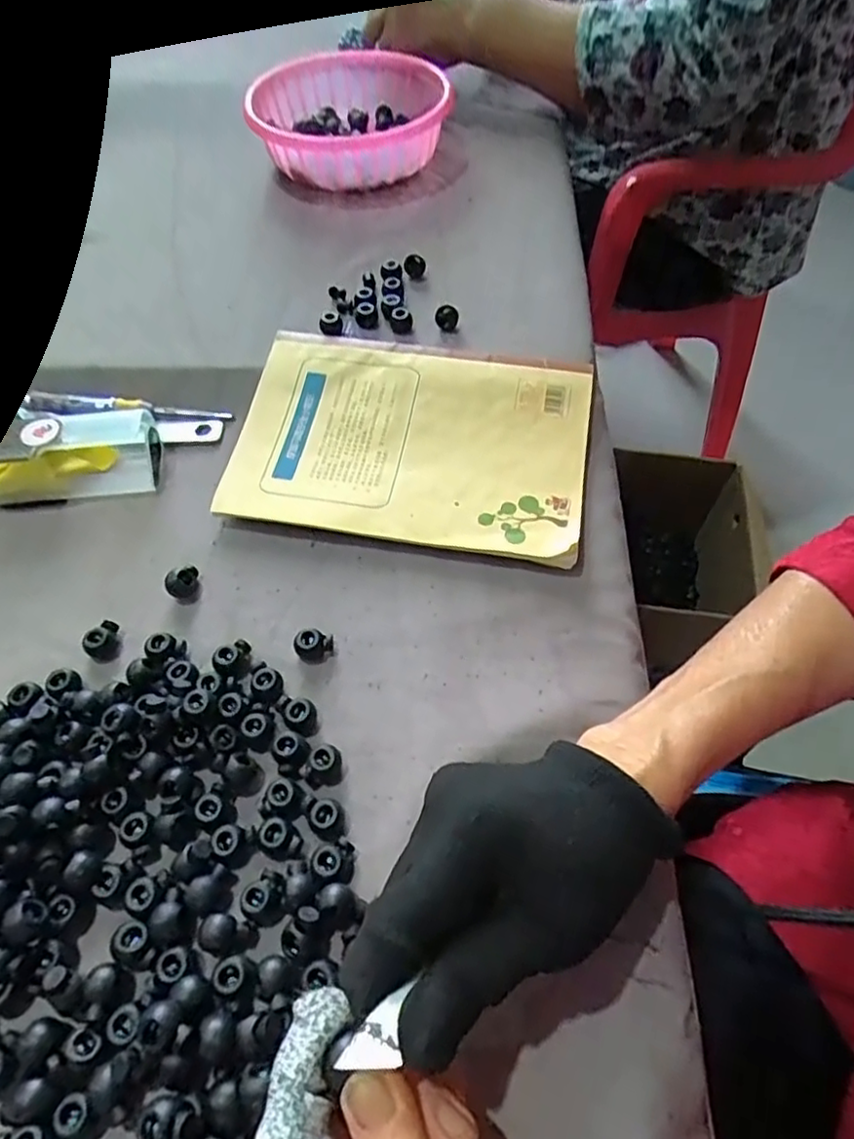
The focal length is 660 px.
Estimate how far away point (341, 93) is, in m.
0.526
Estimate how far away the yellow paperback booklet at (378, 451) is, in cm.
39.2
